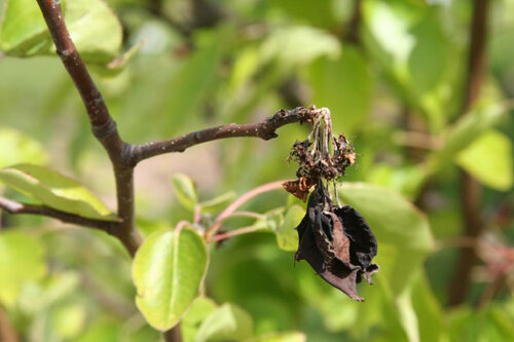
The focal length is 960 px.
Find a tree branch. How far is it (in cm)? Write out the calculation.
Location: (222, 134)
Endpoints: (132, 154), (313, 113)
Size in pixels = sqrt((313 - 132)**2 + (154 - 113)**2) = 186 px
Actual size ~ 7.1 cm
Depth = focal length * actual size / size in pixels = 960 * 7.1 / 186 = 36.6 cm
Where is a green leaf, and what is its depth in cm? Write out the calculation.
Location: (392, 230)
Endpoints: (364, 183), (415, 269)
Size in pixels = sqrt((415 - 364)**2 + (269 - 183)**2) = 100 px
Actual size ~ 5.2 cm
Depth = focal length * actual size / size in pixels = 960 * 5.2 / 100 = 49.9 cm
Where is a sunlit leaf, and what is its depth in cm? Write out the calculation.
Location: (169, 275)
Endpoints: (153, 327), (183, 228)
Size in pixels = sqrt((183 - 153)**2 + (327 - 228)**2) = 103 px
Actual size ~ 4.6 cm
Depth = focal length * actual size / size in pixels = 960 * 4.6 / 103 = 42.9 cm
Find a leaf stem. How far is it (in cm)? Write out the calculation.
Location: (239, 204)
Endpoints: (206, 231), (284, 181)
Size in pixels = sqrt((284 - 206)**2 + (231 - 181)**2) = 93 px
Actual size ~ 4.4 cm
Depth = focal length * actual size / size in pixels = 960 * 4.4 / 93 = 45.4 cm
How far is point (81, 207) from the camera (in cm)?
42.2
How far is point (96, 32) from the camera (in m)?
0.44
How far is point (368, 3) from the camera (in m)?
0.66
